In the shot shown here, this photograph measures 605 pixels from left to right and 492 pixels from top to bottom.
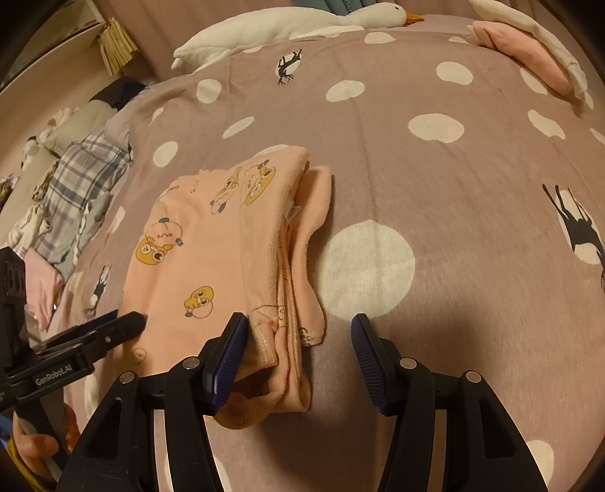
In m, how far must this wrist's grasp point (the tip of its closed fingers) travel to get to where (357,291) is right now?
0.037

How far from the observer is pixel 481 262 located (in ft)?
0.360

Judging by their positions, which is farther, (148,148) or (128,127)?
(128,127)

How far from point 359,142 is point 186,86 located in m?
0.483

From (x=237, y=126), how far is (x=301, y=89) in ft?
0.451

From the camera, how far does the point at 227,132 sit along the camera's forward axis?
372mm

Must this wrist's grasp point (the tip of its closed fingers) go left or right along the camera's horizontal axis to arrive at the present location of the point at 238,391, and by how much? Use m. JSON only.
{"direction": "left", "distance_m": 0.033}

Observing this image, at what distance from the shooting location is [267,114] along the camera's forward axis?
0.347 meters

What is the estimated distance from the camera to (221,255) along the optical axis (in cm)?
15.3

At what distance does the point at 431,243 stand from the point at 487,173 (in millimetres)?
96

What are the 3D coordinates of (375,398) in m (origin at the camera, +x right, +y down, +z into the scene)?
(0.026, 0.049, 0.070)

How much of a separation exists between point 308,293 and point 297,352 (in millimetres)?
34

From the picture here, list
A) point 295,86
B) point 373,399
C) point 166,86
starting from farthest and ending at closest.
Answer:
point 166,86 > point 295,86 > point 373,399

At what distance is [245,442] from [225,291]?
9.5 cm

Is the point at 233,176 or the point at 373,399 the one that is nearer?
the point at 373,399

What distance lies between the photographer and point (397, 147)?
0.628ft

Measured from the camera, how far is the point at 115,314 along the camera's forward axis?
17.3 cm

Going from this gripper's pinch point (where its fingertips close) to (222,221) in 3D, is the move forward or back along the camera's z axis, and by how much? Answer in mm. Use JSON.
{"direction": "forward", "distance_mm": 40}

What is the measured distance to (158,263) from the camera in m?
0.174

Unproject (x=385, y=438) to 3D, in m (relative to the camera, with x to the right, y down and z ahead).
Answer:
(0.041, 0.086, 0.084)

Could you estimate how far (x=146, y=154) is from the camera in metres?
0.419

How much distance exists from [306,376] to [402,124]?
260 millimetres

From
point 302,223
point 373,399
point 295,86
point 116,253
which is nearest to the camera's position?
point 373,399

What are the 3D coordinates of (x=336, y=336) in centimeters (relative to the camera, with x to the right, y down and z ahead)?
(1.9, 4.2, 12.3)

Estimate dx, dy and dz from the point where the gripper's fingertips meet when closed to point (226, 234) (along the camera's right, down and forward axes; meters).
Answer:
(-0.054, -0.055, 0.030)

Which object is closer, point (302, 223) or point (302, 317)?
point (302, 317)

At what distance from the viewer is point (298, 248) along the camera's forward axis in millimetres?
138
